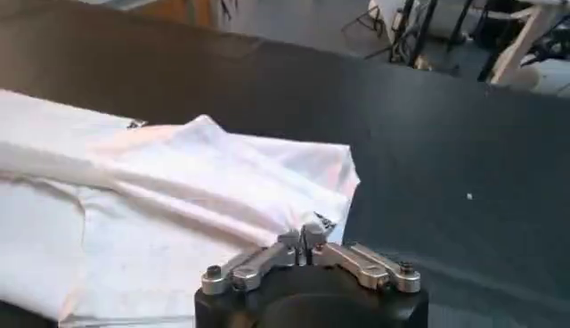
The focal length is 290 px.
Operator: How far does the camera sit from the point at <320, 29>? Answer in a sentence.
Robot: The distance between the camera and the point at <320, 29> comes out to 314.4 cm.
Operator: what depth is the point at <166, 224> at
Answer in a sentence.
Robot: The camera is separated from the point at <166, 224> by 24.9 cm.
Operator: Which of the point at <334, 39> and the point at <463, 25> is at the greater distance from the camera? Answer in a sentence.
Robot: When the point at <334, 39> and the point at <463, 25> are compared by camera distance, the farther is the point at <463, 25>.
Operator: Depth of the point at <427, 83> from the viewer? Answer in a sentence.
Robot: The point at <427, 83> has a depth from the camera of 49.7 cm.
Operator: Please compute the straight-line distance between the point at <72, 311> and the point at <320, 29>. Answer in a sentence.
Robot: The distance of the point at <72, 311> from the point at <320, 29> is about 339.0 cm.
Operator: How far away does the point at <72, 311> sit from the point where this was shot? Answer in a sentence.
Robot: The estimated depth of the point at <72, 311> from the camera is 19.3 cm.
Operator: Can you tell how far the point at <529, 94> is from the camera? Answer in a sentence.
Robot: The point at <529, 94> lies at roughly 49.8 cm from the camera.
Operator: In three-dimensional space, how far apart are the point at <427, 83> and the point at <529, 94>? Answer in a sentence.
Robot: From the point at <427, 83> to the point at <529, 94> it is 18.1 cm.
